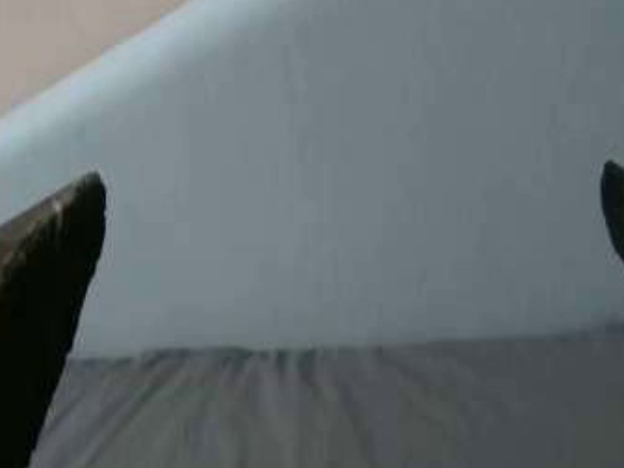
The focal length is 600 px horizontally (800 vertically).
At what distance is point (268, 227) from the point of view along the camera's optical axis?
78.8 centimetres

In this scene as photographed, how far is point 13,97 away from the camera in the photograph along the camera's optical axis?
1120 mm

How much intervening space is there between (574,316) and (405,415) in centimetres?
18.9

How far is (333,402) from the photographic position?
70.8cm

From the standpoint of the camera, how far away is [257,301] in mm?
870

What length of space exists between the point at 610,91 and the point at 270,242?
1.420 ft

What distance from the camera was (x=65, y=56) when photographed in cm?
101.0

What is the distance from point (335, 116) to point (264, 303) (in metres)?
0.283

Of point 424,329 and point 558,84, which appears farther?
point 424,329

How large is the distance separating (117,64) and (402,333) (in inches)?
18.89

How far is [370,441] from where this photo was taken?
0.636m

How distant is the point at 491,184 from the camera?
60.5 centimetres

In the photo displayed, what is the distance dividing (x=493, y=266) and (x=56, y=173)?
27.13 inches

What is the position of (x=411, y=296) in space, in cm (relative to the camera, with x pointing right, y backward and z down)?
(11.7, -72.0, 5.4)

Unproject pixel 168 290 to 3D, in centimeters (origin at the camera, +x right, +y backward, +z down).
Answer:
(-23.0, -96.6, 6.7)

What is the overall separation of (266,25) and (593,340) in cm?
41.7

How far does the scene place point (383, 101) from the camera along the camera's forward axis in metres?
0.623

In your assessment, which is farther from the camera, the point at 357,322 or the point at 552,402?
the point at 357,322

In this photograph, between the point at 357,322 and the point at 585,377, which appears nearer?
the point at 585,377

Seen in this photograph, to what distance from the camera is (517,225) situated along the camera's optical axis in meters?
0.611

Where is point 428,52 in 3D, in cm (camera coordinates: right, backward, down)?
(11.1, -57.5, -13.1)
